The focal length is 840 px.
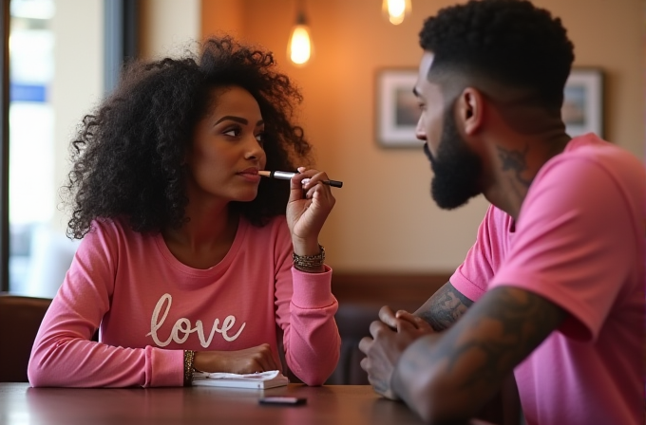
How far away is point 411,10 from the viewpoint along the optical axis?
4.47 meters

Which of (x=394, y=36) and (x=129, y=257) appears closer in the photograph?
(x=129, y=257)

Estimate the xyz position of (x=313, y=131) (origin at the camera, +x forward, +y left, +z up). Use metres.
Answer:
(4.54, 0.05, 0.44)

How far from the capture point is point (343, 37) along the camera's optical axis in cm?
452

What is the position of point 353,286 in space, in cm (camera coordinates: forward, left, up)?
(451, -17, -40)

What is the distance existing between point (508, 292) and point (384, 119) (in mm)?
3460

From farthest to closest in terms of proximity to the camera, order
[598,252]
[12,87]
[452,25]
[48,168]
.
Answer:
[48,168] > [12,87] > [452,25] > [598,252]

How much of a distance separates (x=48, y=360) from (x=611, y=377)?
3.39 ft

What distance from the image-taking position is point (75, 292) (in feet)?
5.77

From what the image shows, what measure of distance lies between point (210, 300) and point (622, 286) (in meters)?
0.96

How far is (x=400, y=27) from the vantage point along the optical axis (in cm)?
448

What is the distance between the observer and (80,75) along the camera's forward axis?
3.65 metres

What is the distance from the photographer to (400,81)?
4469 mm

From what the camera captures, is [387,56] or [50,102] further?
[387,56]

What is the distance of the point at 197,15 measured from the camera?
11.9 ft

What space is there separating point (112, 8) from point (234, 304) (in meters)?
2.23

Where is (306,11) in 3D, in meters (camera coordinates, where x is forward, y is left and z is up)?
(4.53, 0.09, 1.09)

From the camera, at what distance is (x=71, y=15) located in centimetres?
362

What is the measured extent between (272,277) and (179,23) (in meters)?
2.09

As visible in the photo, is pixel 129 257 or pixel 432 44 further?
pixel 129 257

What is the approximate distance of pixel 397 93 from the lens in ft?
14.7

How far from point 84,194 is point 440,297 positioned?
91cm

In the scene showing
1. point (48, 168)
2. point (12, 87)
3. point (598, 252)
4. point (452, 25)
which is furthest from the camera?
point (48, 168)
